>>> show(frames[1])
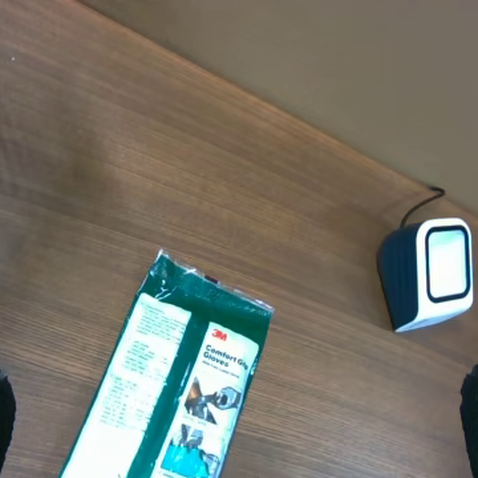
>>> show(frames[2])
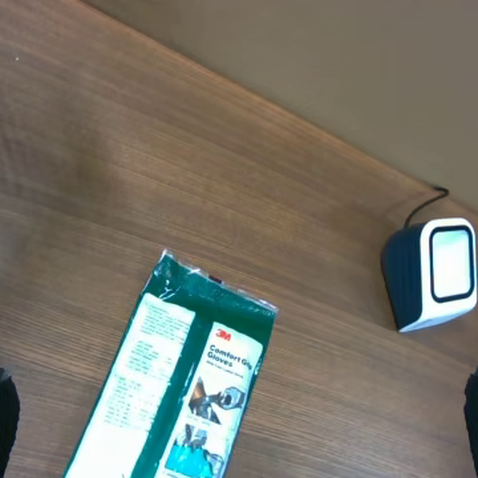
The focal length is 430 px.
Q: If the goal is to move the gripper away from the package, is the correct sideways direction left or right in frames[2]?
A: right
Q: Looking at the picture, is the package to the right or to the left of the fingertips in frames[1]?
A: left
